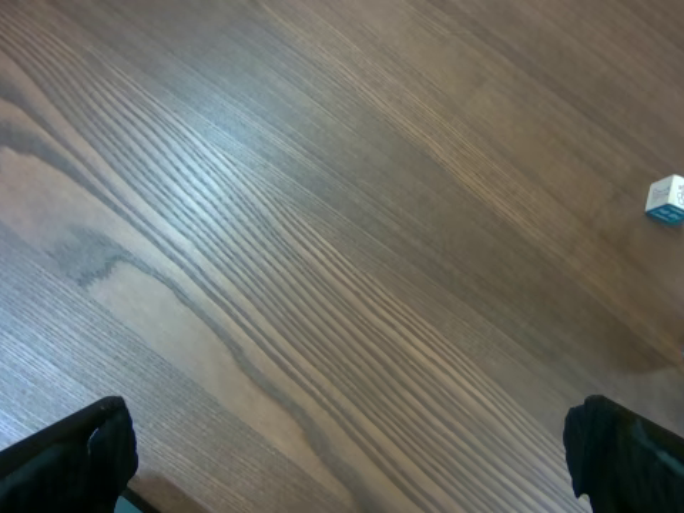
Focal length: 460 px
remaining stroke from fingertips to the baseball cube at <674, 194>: 33 cm
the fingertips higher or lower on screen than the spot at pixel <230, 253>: Lower
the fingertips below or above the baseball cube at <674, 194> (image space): Below
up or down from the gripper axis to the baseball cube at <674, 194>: Down
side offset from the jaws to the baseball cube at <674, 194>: Right: 29 cm
